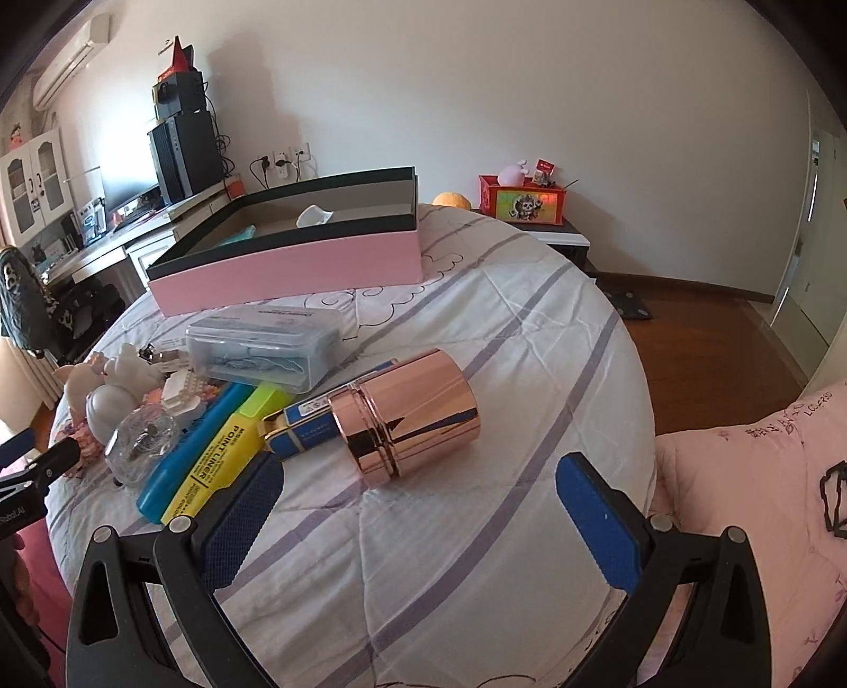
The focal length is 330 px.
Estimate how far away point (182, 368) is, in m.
0.175
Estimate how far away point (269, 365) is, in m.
0.167
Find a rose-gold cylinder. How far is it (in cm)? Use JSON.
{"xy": [413, 418], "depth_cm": 12.2}
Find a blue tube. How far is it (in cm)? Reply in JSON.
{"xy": [318, 424], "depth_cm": 15.3}
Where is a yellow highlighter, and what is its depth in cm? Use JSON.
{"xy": [223, 455], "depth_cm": 13.8}
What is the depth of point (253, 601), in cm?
9.4
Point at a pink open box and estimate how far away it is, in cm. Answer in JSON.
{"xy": [286, 265], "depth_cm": 24.9}
